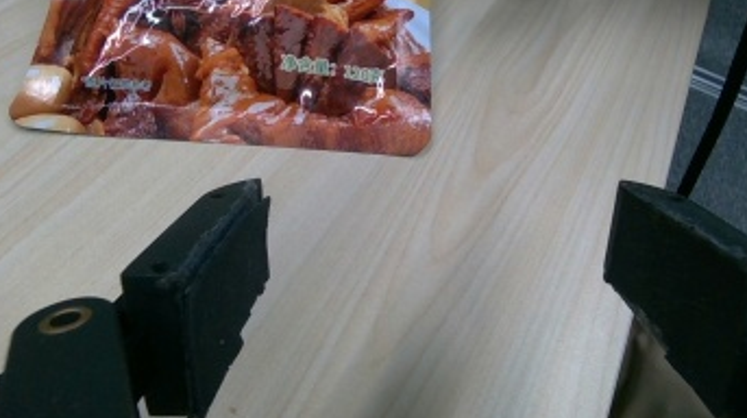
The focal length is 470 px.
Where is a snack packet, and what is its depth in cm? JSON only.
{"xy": [234, 33], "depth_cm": 19.0}
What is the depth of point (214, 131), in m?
0.183
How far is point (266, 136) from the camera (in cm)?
18.4
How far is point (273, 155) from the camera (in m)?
0.182
